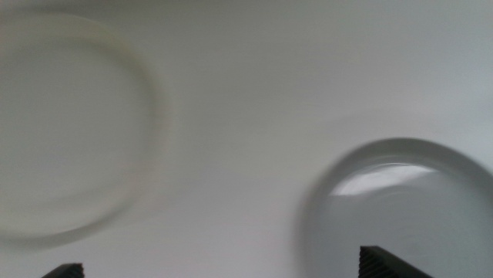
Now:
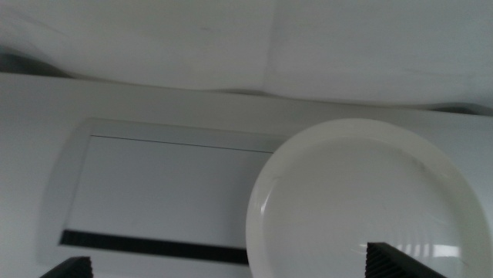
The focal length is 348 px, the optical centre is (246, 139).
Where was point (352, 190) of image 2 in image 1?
[71, 88]
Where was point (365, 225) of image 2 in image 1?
[89, 114]
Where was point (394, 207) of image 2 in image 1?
[112, 90]
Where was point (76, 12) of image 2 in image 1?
out of view
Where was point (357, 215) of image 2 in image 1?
[80, 107]
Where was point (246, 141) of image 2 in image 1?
out of view
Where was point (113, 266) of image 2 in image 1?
out of view
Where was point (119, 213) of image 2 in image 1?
out of view
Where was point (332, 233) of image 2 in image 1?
[60, 131]
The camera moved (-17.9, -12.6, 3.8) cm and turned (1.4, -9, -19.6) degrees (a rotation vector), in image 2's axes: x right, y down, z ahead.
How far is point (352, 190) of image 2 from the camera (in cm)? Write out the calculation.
Same point in image 1: (71, 88)
Lens distortion: small
Corrected for the turn = (71, 88) rotated by (-1.4, 9, 19.6) degrees = (158, 56)
Shift in x = 158 - 352 = -194 px
Pixels from centre = 158 - 246 = -88 px
Depth = (focal length × move right - pixels from centre × move ahead) / shift = (348 × (-17.9) - (-88) × 3.8) / (-194) = (-6229.2 - (-334.4)) / (-194) = -5894.8 / (-194) = 30.4 cm
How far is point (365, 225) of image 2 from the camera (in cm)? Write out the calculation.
Same point in image 1: (89, 114)
Lens distortion: small
Corrected for the turn = (89, 114) rotated by (-1.4, 9, 19.6) degrees = (165, 84)
Shift in x = 165 - 365 = -200 px
Pixels from centre = 165 - 246 = -81 px
Depth = (focal length × move right - pixels from centre × move ahead) / shift = (348 × (-17.9) - (-81) × 3.8) / (-200) = (-6229.2 - (-307.8)) / (-200) = -5921.4 / (-200) = 29.6 cm
